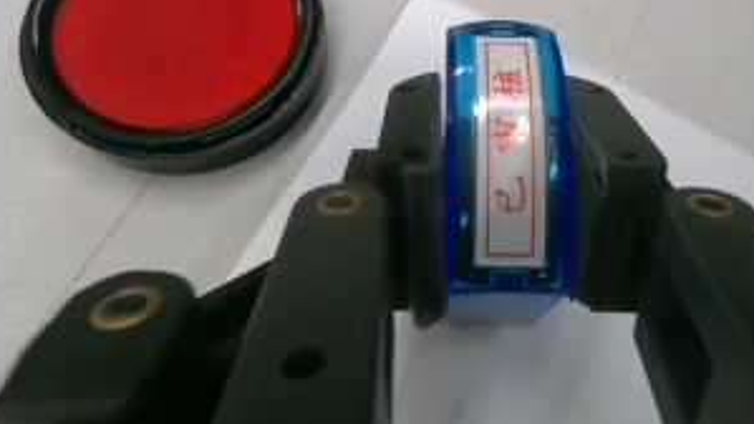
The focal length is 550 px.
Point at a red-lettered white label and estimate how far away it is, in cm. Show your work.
Position in the image: (508, 243)
Edge pixels: (510, 39), (510, 266)
Apparent size = 266 - 39 = 227 px
Real size ≈ 4.0 cm
Depth = focal length × real size / apparent size = 550 × 4.0 / 227 = 9.7 cm
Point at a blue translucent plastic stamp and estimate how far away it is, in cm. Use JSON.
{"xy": [508, 188], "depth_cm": 9.2}
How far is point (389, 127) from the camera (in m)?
0.09
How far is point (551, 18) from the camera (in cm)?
15.9
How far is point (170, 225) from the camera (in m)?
0.13
